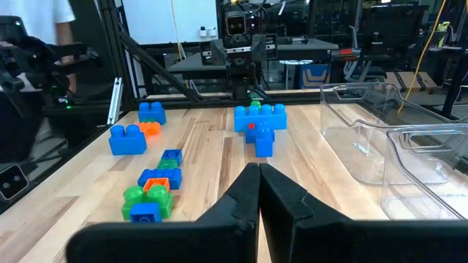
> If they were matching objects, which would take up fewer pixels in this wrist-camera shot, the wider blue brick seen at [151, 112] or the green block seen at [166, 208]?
the wider blue brick
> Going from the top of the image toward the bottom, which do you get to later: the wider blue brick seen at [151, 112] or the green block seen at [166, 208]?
the green block
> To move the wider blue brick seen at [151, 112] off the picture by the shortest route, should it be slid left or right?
left
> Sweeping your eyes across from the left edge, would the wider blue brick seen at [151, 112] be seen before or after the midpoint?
before
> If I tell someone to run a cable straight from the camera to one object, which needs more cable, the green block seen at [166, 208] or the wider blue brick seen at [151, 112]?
the wider blue brick
